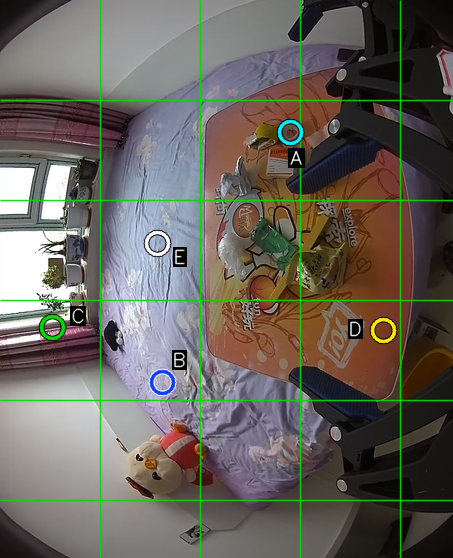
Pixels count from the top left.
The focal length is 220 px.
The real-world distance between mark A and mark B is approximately 123.1cm.
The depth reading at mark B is 106.5cm.
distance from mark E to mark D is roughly 101.7cm
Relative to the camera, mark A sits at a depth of 29.4cm.
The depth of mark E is 103.0cm.
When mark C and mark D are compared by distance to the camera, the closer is mark D.
